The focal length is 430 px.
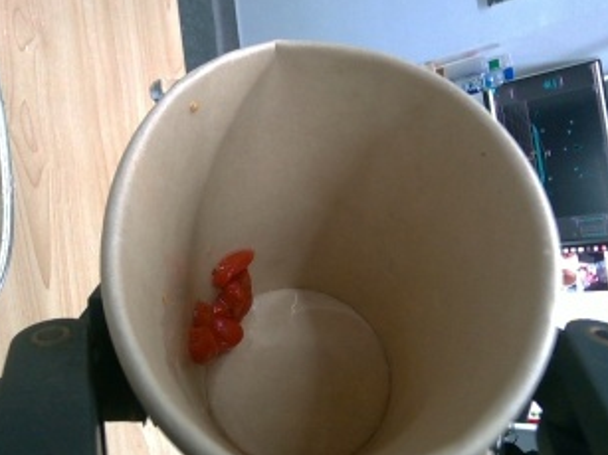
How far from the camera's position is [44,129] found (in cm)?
29.8

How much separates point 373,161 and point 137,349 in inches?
3.19

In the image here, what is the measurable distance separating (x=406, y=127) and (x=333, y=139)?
0.023 meters

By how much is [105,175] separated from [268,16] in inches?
56.21

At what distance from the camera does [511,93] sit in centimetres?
165.0

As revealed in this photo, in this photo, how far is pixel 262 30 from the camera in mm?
1583

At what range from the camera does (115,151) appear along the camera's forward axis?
1.170 ft

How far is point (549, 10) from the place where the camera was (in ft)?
3.983

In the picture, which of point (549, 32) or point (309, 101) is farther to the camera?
point (549, 32)

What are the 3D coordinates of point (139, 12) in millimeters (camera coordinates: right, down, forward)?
(-160, -209, 403)

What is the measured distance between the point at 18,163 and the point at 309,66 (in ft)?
0.879

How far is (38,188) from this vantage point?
288 mm

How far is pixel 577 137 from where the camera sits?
62.45 inches

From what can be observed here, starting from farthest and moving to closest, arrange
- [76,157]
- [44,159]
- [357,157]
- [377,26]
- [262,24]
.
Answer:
[262,24] → [377,26] → [76,157] → [44,159] → [357,157]

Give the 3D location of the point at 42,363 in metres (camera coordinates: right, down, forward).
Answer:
(-0.038, 0.020, 0.060)

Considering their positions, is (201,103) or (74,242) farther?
(74,242)

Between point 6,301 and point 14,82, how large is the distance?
152 mm

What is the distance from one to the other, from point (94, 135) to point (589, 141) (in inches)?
67.13

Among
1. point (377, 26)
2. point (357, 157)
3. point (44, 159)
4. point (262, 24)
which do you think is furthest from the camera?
point (262, 24)

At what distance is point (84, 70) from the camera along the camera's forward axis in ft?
1.104

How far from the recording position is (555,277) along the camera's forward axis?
0.073 metres

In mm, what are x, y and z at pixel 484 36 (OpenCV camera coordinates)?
(516, -553, 1286)

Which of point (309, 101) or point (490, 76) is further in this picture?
point (490, 76)
